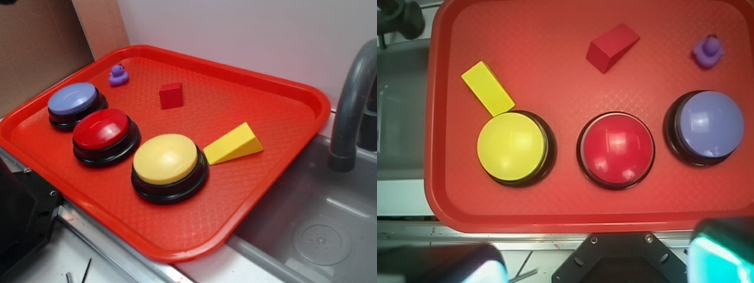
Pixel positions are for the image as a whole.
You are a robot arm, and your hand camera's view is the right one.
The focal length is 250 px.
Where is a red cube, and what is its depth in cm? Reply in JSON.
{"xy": [612, 47], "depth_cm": 27.8}
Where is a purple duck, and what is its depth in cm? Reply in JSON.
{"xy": [710, 51], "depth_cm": 27.6}
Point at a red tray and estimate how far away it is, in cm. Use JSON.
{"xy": [448, 188], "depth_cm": 28.4}
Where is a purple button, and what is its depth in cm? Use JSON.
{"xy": [704, 126], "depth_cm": 25.5}
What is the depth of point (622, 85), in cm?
29.4
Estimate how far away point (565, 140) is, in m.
0.289
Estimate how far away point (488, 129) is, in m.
0.255
